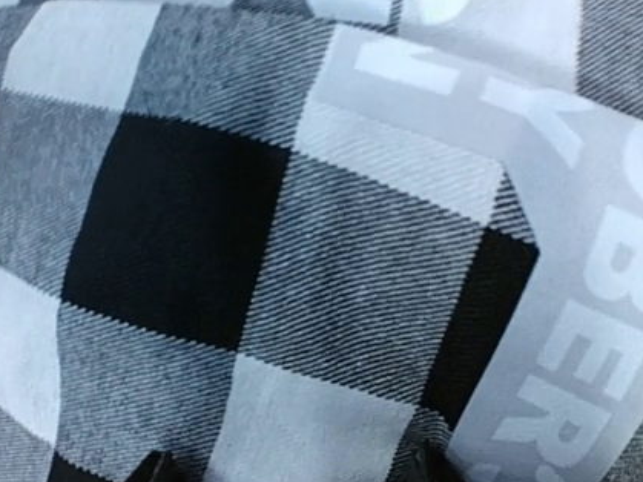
| measured depth of the spot at pixel column 510, row 34 | 8.3 cm. |
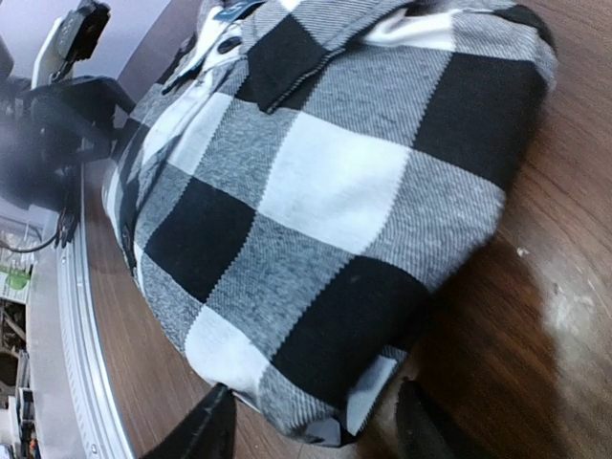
| measured depth of the spot at pixel column 548, row 223 | 8.1 cm. |
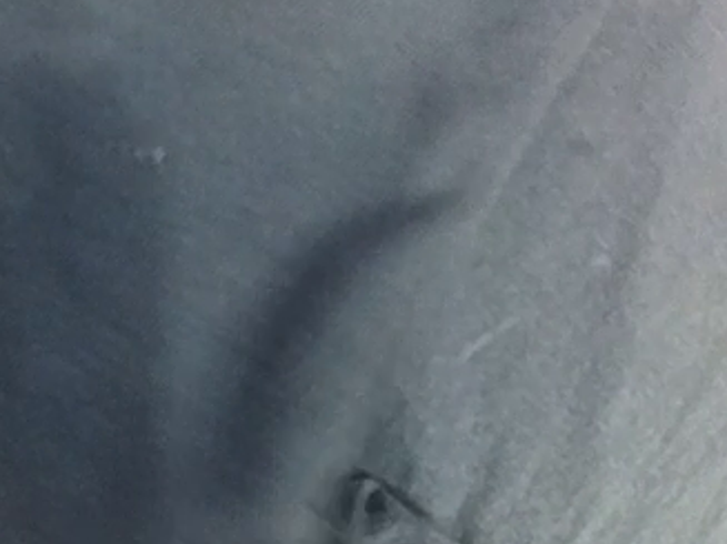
| measured depth of the spot at pixel column 83, row 136 | 8.8 cm. |
